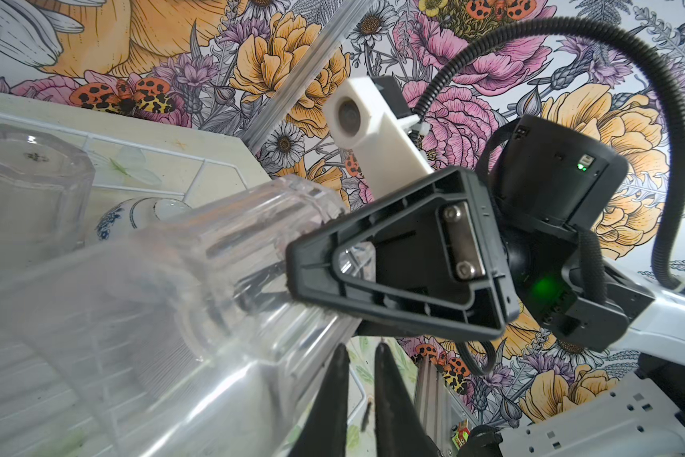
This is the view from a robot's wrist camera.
the small blue-patterned white bowl at pixel (121, 219) separation from fingertips = 30.4cm
